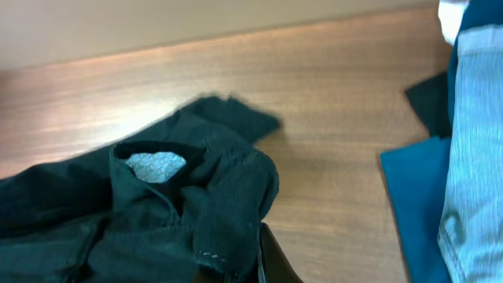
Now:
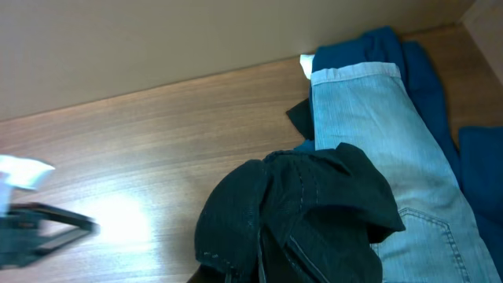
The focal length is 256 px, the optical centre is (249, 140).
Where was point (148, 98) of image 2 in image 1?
[212, 50]
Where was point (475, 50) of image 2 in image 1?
out of view
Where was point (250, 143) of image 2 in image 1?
[344, 128]
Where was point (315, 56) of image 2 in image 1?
[469, 6]
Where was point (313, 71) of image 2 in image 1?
[464, 32]
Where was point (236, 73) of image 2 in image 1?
[333, 25]
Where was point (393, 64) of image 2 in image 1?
out of view
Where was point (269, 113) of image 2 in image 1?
[378, 89]
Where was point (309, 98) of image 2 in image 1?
[448, 73]
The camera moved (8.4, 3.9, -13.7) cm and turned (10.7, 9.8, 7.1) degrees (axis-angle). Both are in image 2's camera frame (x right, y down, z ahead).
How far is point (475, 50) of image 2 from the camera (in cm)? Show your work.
In image 1: out of view, so can't triangulate
Estimated depth: about 56.9 cm
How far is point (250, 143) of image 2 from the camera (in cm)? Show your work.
In image 1: (344, 128)
Lens distortion: small
With the camera's turn undone = (344, 128) rotated by (-10.7, -9.8, -7.1) degrees = (298, 167)
Disparity in x = 298 - 250 = 48 px
Pixels from centre = 298 - 249 = 49 px
Depth = (focal length * move right - pixels from centre * move ahead) / disparity = (256 * 8.4 - 49 * (-13.7)) / 48 = (2150.4 - (-671.3)) / 48 = 2821.7 / 48 = 58.8 cm
